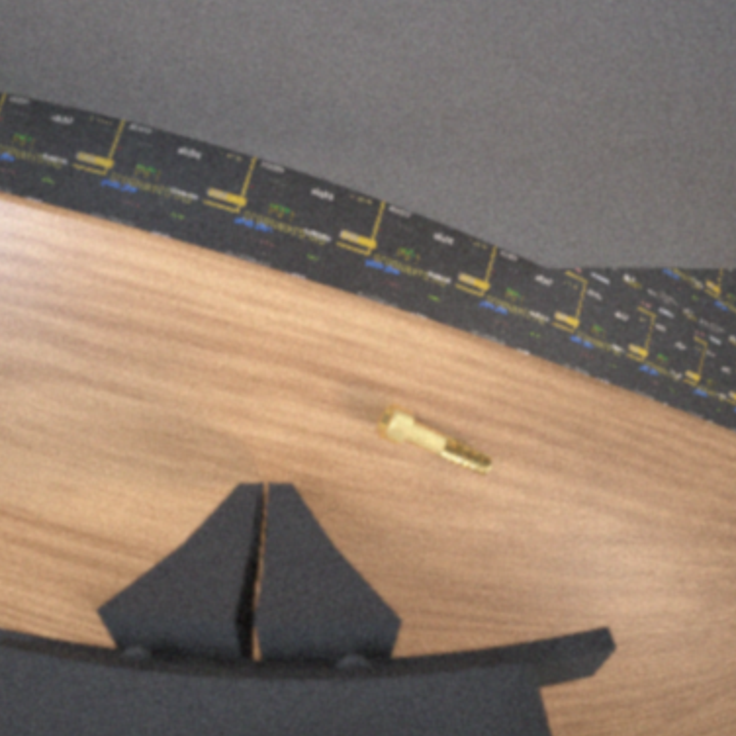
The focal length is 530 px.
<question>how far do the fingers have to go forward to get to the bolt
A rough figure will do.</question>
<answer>1 cm</answer>
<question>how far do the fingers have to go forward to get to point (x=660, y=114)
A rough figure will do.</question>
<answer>29 cm</answer>
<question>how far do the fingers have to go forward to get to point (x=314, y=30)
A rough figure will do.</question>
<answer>40 cm</answer>
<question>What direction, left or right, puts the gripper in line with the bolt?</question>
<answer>Right</answer>
